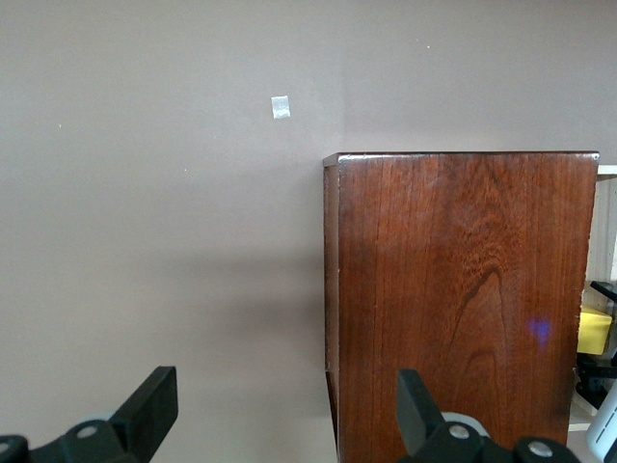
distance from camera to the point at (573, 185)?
The camera is 36.2cm from the point at (573, 185).
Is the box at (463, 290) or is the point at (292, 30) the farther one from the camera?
Probably the point at (292, 30).
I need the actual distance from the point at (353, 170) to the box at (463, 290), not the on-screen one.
About 16.5cm.
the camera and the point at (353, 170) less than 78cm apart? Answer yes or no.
yes
